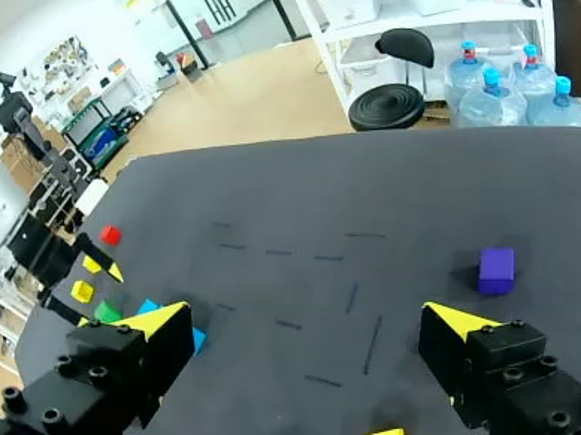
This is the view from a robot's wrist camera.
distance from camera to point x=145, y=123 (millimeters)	3757
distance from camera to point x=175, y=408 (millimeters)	298
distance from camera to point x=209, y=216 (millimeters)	491
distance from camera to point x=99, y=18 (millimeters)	3163
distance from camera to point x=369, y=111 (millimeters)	1148
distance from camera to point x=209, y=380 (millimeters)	307
